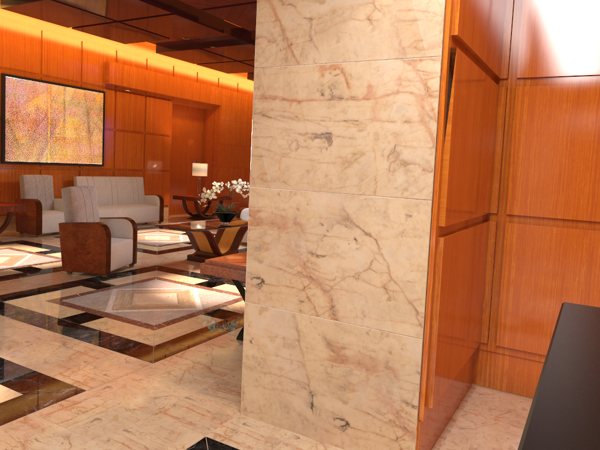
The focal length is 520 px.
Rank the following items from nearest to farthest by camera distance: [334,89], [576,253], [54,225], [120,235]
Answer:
[334,89]
[576,253]
[120,235]
[54,225]

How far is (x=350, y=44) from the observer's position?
234cm

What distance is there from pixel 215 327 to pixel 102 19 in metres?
5.35

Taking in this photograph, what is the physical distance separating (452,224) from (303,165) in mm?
749

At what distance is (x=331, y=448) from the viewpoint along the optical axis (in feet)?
8.02

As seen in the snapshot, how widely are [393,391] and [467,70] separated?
4.85ft

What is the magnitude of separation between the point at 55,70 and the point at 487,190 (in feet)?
28.1

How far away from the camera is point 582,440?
34 cm

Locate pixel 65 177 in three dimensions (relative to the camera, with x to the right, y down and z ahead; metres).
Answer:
(-4.31, -0.49, 9.55)

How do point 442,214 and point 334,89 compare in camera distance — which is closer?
point 442,214

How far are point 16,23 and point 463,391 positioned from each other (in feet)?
29.1

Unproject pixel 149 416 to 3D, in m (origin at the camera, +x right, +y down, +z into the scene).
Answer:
(-0.77, 1.09, 2.66)

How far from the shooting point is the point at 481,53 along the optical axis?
2.58 metres

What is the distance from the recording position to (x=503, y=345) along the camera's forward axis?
3.13m

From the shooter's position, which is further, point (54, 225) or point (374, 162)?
point (54, 225)

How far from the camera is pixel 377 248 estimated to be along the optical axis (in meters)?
2.32

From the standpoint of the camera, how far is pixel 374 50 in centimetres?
229

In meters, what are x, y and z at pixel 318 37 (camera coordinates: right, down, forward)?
(0.09, -0.78, 2.42)

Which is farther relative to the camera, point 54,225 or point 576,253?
point 54,225

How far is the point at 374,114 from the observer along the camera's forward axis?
90.4 inches

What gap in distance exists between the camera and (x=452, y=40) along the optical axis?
2176mm

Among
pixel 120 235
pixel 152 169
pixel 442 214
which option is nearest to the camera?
pixel 442 214

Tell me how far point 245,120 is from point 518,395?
459 inches
